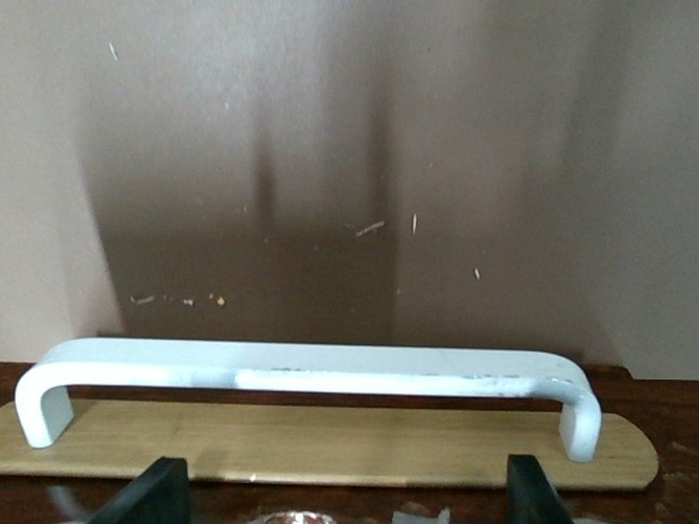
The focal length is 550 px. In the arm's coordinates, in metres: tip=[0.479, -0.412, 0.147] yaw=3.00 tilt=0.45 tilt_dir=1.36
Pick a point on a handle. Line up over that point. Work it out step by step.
Handle: at (337, 368)
Where the gripper would land: (369, 230)
Offset right in the image: about -0.005 m
Offset up in the image: about 0.012 m (as if seen from straight overhead; perspective puts the point's pixel below the landing spot)
Image right, in the arm's axes = (cos(yaw), sin(yaw)) = (cos(3.00), sin(3.00)) = (-0.990, 0.141)
Image up, in the arm's axes = (-sin(yaw), cos(yaw)) = (-0.141, -0.990)
Move = offset right * image right + offset up * image up = -0.005 * (-0.990, 0.141) + 0.012 * (-0.141, -0.990) = (0.003, -0.013) m
Goal = tip + move = (0.479, -0.412) + (0.003, -0.013) = (0.482, -0.425) m
Length of the move = sqrt(0.003^2 + (-0.013)^2) = 0.013 m
Lined up already (within 0.02 m)? 0.013 < 0.02, so yes
